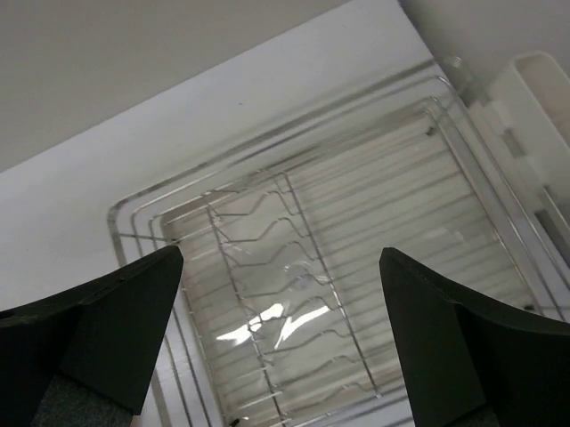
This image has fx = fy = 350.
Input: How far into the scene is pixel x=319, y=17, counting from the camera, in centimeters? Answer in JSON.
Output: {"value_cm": 53.9}
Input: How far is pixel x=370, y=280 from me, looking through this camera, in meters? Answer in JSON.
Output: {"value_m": 0.421}
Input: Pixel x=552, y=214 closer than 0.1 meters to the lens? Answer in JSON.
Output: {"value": false}
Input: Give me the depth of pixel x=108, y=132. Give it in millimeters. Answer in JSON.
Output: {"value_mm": 557}
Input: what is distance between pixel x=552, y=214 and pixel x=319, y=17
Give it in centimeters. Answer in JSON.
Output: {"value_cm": 42.7}
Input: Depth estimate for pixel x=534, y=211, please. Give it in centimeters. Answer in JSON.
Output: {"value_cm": 33.8}
